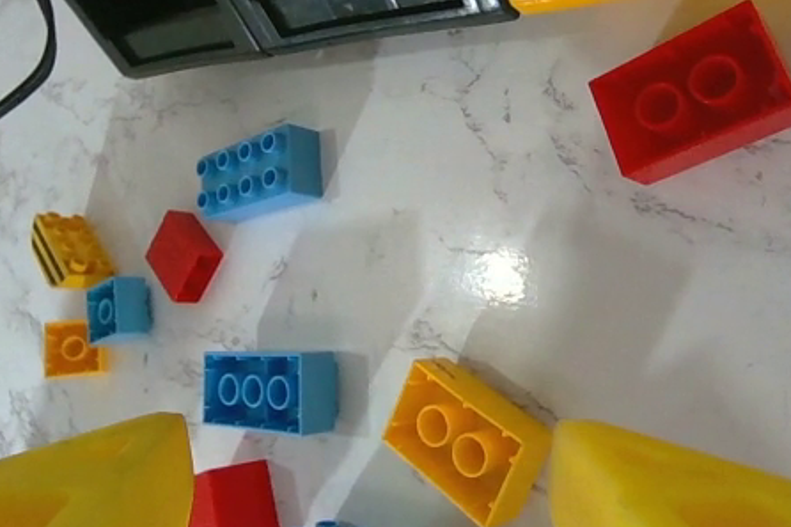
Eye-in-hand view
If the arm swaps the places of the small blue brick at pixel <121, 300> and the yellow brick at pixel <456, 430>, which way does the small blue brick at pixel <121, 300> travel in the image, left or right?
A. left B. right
B
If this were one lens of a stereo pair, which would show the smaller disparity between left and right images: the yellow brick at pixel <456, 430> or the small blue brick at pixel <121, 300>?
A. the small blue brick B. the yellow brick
A
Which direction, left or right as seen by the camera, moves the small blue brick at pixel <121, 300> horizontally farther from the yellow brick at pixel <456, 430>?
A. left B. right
A
